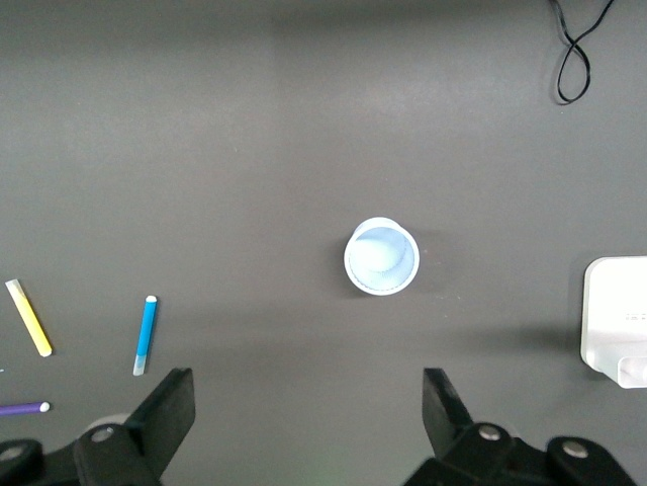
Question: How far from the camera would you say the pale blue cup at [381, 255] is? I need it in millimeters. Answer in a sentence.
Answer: In this image, the depth of the pale blue cup at [381, 255] is roughly 551 millimeters.

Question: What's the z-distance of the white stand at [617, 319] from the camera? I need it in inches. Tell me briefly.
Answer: The depth of the white stand at [617, 319] is 21.7 inches.

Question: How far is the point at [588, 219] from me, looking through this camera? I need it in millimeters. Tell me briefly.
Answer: The point at [588, 219] is at a depth of 543 millimeters.

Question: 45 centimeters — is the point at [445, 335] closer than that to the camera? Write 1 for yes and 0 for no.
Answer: 0

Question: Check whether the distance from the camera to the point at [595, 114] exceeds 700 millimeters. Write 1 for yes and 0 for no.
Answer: 0

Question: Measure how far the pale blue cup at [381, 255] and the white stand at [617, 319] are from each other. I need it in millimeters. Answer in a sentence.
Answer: A straight line from the pale blue cup at [381, 255] to the white stand at [617, 319] would be 349 millimeters long.

